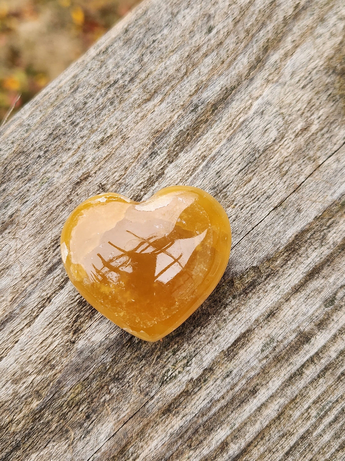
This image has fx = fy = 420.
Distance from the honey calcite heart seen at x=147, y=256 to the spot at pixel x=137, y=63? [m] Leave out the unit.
0.064

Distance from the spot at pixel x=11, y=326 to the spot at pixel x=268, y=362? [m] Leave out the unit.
0.077

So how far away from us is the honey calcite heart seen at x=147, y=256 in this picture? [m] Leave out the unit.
0.113

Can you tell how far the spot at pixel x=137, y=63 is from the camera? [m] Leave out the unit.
0.135

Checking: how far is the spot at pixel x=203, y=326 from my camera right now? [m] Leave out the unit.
0.126

